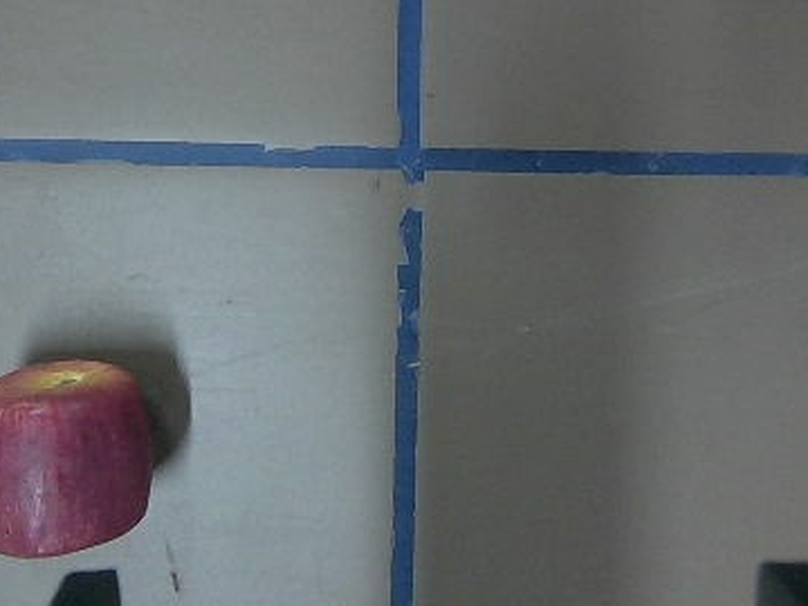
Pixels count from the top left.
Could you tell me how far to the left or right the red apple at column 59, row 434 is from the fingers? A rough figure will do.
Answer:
5 inches left.
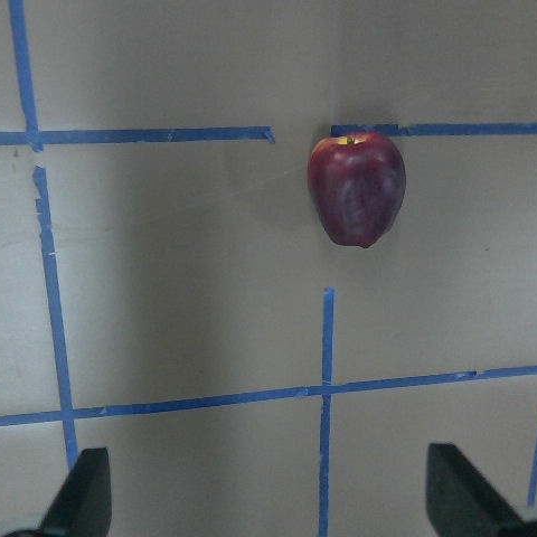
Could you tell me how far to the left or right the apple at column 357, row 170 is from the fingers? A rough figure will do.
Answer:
3 inches right.
